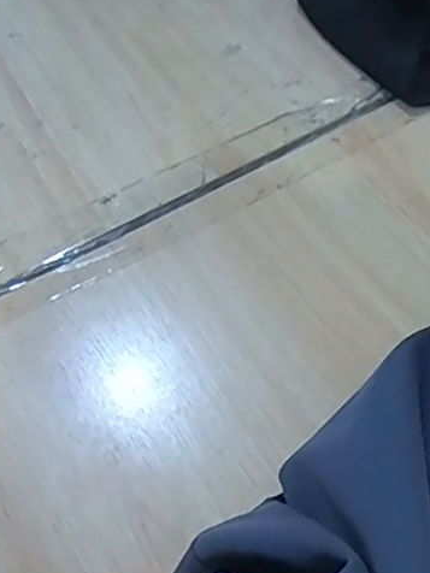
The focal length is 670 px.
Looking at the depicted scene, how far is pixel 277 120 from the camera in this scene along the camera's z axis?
51.9 cm

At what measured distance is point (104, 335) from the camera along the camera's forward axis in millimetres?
429

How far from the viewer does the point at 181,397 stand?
0.41 meters

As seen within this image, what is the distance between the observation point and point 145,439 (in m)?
0.39

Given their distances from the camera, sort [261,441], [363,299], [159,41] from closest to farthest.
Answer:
1. [261,441]
2. [363,299]
3. [159,41]

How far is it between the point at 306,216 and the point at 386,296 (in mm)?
81

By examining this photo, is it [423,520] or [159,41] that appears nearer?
[423,520]

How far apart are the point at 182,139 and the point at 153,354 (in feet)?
0.60

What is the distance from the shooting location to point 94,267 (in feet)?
1.50

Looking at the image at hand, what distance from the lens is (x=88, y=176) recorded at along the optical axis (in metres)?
0.49

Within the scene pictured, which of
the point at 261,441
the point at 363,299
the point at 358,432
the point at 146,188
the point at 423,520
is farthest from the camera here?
the point at 146,188

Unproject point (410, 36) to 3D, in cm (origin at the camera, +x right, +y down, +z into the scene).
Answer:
(15.7, -20.1, 52.9)

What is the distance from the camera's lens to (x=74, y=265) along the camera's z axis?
1.503 ft

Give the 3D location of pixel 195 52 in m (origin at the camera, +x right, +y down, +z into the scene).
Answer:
(-0.016, -0.197, 0.565)

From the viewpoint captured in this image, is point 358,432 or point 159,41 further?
point 159,41

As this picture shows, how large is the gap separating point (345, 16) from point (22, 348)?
0.38 m

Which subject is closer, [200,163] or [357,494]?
[357,494]

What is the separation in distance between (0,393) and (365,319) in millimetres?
227

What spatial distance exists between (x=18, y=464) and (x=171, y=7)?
0.41 metres

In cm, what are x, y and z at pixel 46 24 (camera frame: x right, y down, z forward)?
(-14.8, -23.1, 60.0)

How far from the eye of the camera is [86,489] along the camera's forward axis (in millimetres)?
382

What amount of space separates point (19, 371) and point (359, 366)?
20.7cm

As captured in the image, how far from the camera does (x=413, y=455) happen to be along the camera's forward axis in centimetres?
33.6
